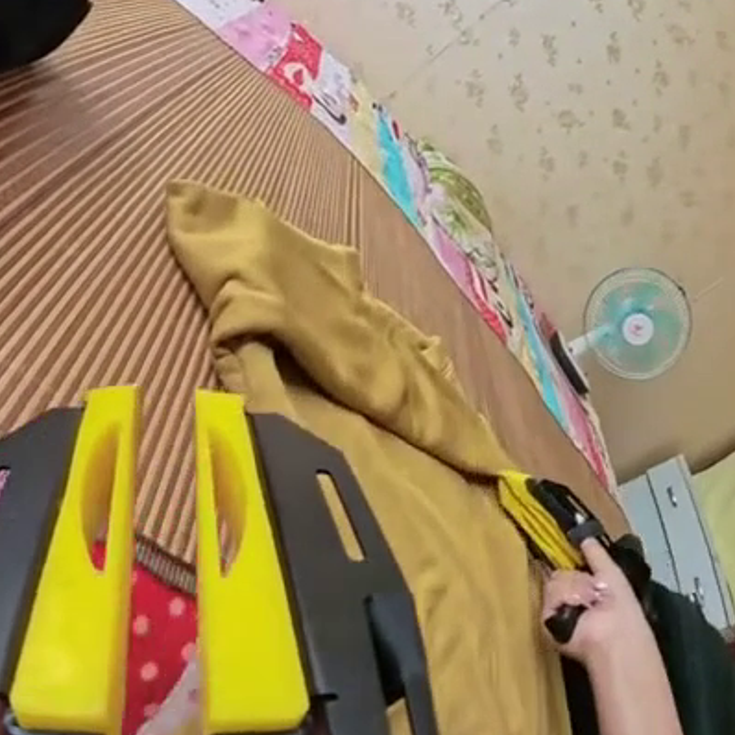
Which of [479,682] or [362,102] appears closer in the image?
[479,682]

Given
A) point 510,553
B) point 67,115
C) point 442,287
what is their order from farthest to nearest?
point 442,287 → point 510,553 → point 67,115

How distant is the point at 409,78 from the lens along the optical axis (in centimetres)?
168.3

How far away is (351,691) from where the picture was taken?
0.07 metres

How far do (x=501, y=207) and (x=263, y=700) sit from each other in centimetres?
207.5

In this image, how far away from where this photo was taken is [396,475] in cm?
45.3

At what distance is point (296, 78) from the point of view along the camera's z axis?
1108 millimetres

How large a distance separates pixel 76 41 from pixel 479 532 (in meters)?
0.69

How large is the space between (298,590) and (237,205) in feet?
1.26

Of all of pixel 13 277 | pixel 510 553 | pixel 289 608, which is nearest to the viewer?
pixel 289 608

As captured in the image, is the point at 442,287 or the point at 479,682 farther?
the point at 442,287

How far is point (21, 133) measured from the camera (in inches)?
12.10

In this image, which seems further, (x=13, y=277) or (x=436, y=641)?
(x=436, y=641)

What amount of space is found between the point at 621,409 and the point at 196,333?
254.3 centimetres

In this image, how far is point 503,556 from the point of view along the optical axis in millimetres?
595

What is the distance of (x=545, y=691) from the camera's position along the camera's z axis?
0.55m

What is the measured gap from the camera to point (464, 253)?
1525 millimetres

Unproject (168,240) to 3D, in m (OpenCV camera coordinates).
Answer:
(-0.146, -0.099, 0.373)

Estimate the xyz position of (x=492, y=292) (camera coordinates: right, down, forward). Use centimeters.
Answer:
(36.2, -21.0, 152.0)

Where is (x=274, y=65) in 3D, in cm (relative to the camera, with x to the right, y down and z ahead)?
(-15.7, -65.5, 103.1)

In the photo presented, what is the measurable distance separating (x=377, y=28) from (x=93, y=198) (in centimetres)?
160.5

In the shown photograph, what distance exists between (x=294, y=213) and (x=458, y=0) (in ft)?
4.67

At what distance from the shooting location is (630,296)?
6.133 ft
